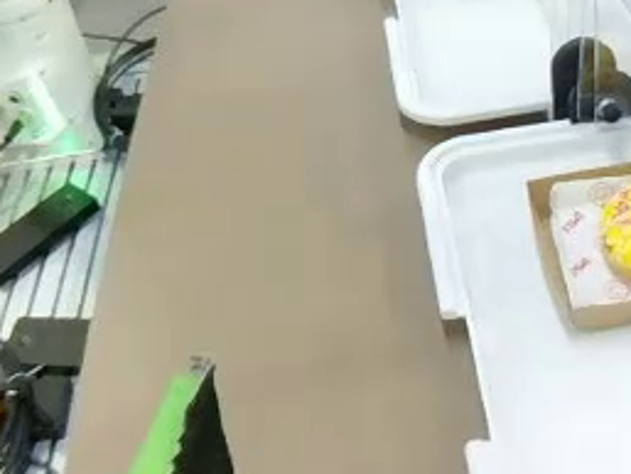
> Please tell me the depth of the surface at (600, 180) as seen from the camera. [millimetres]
Relative to the camera, the surface at (600, 180) sits at a depth of 617 mm.
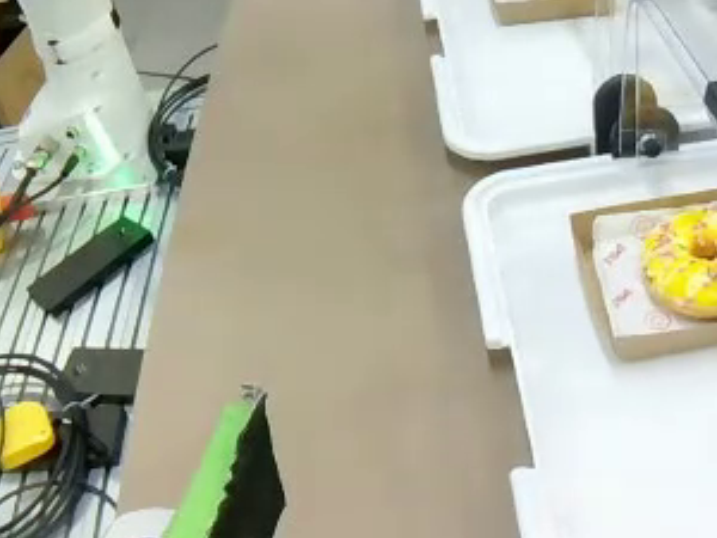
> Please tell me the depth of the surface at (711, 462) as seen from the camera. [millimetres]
Relative to the camera, the surface at (711, 462) sits at a depth of 477 mm.
